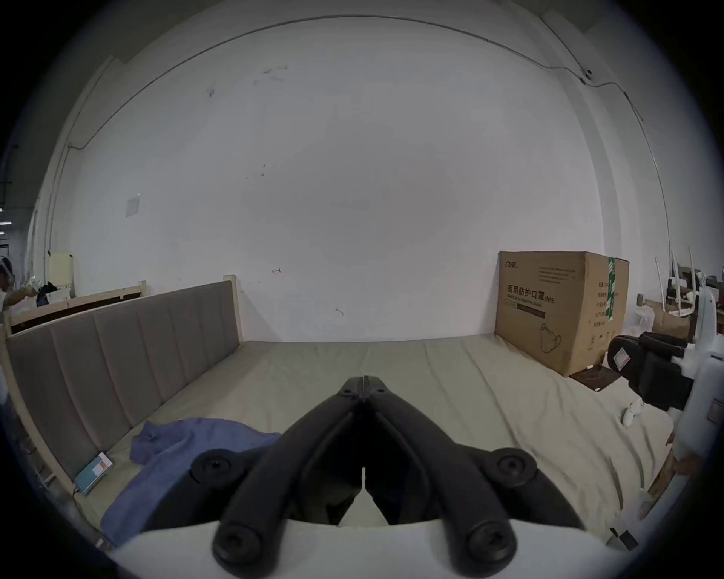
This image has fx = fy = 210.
What's the depth to the spot at pixel column 181, row 325? Use cm. No need to be exact.
That's 61 centimetres.
Taking depth into account, what's the distance between the spot at pixel column 519, row 403 and the spot at pixel column 470, row 186? Use cm. No need to be exact.
108 centimetres
Which is more close to camera, the spot at pixel column 412, row 301 or the spot at pixel column 519, row 403?
The spot at pixel column 519, row 403 is in front.
Tell me if the spot at pixel column 194, row 268 is beyond 72 centimetres from the camera. Answer yes or no.
Yes.
I need the actual distance from the spot at pixel column 393, row 252 to the spot at pixel column 246, row 211, not the on-screen one. Use cm. No need to be exact.
~83 centimetres
Find the depth of the spot at pixel column 393, row 252. Use cm. No need to be exact.
The depth is 107 centimetres.
Estimate depth: the spot at pixel column 470, row 186. Use cm. No need to be exact.
102 centimetres.
How far into the scene is the spot at pixel column 246, row 211, counting from the camera? Use cm. No need to be exact.
Approximately 102 centimetres.
